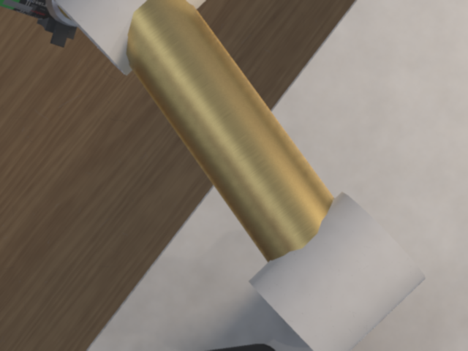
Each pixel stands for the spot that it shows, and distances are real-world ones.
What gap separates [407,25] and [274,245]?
68.6 centimetres

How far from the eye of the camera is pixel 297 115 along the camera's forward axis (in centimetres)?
183.3

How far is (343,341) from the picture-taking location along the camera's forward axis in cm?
120.1

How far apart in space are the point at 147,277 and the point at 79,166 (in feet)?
2.342

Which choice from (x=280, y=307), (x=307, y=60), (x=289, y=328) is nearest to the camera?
(x=280, y=307)

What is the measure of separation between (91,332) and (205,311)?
710 millimetres

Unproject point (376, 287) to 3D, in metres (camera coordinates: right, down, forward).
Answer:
(0.114, 0.089, 1.192)

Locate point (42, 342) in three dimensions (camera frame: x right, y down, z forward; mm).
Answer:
(-319, 279, 2495)

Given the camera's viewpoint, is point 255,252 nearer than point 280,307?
No

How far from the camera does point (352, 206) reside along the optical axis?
1204 mm

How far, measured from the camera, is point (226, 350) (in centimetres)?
181.1

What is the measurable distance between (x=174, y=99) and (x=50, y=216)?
4.182 ft

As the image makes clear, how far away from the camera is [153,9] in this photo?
4.192ft

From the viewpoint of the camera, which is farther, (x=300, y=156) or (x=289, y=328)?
(x=289, y=328)

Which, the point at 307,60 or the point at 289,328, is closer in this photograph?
the point at 289,328

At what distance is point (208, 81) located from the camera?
1254mm

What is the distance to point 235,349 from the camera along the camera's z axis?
1811mm

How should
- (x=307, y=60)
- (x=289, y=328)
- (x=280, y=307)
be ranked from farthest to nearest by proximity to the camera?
(x=307, y=60) > (x=289, y=328) > (x=280, y=307)

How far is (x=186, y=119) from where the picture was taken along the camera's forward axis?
1258mm

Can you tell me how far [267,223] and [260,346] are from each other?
0.612 m

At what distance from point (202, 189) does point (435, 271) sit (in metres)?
0.750

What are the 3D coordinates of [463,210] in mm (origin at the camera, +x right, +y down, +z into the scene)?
(280, 43, 1828)

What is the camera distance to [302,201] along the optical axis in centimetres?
121.9
